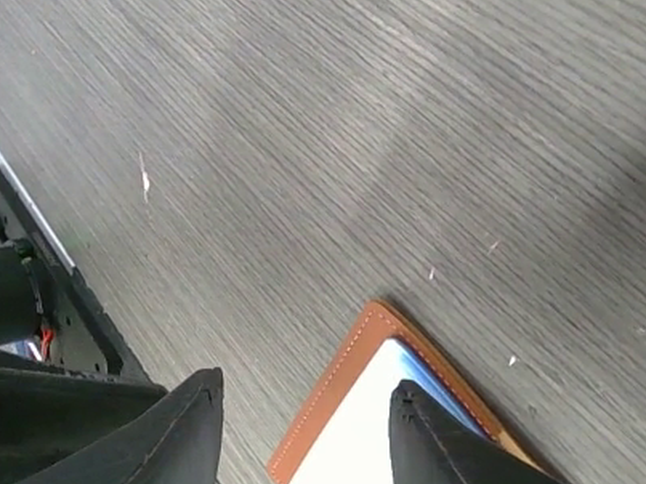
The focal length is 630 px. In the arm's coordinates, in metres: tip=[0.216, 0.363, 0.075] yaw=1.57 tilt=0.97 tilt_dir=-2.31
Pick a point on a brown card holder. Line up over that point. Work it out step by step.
Brown card holder: pixel (379, 324)
Spot straight below the gripper: (448, 335)
Error right in the image ≈ -0.023 m
Error up in the image ≈ -0.001 m
Image right, in the arm's axes = (cos(yaw), sin(yaw)) = (cos(1.57), sin(1.57)) = (0.001, 1.000)
Image up, in the arm's axes = (-sin(yaw), cos(yaw)) = (-1.000, 0.001)
Move = error right × image right + error up × image up = -0.023 × (0.001, 1.000) + (-0.001) × (-1.000, 0.001) = (0.001, -0.023) m
New position = tip + move = (0.216, 0.363) + (0.001, -0.023) = (0.217, 0.340) m
Length of the move = √(0.001² + (-0.023)²) = 0.023 m
Lined up before moving (within 0.02 m)? 0.023 ≥ 0.02, so no
